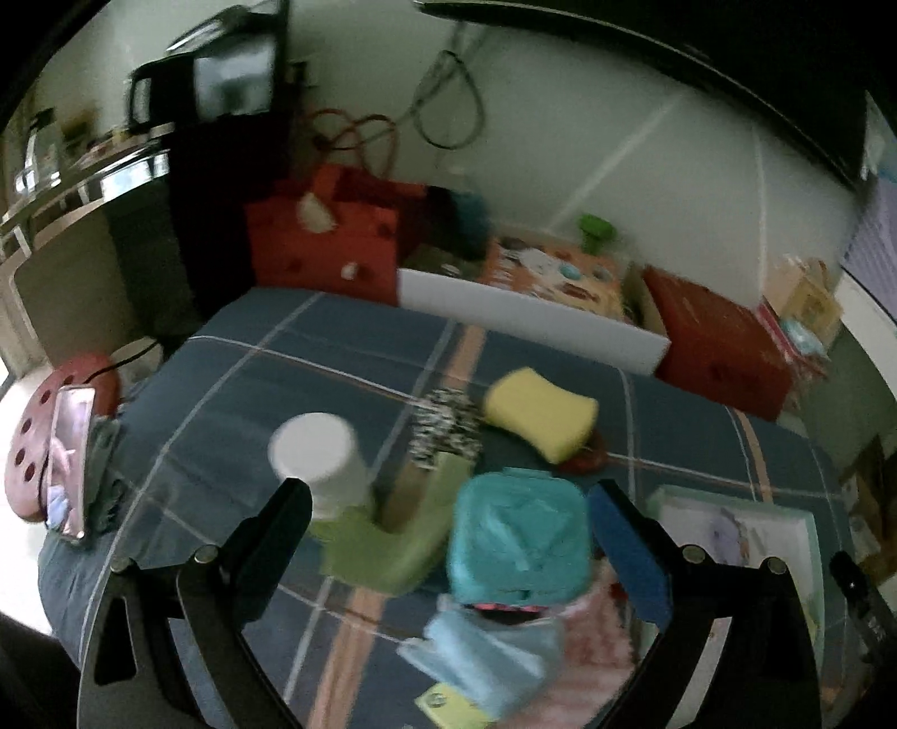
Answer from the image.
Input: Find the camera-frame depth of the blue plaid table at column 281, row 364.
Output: 13.9 inches
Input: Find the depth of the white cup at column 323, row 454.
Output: 7.2 inches
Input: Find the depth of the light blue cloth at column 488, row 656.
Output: 5.8 inches
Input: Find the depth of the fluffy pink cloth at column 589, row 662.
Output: 6.7 inches
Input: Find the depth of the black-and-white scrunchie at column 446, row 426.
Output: 11.3 inches
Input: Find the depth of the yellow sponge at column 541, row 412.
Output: 11.9 inches
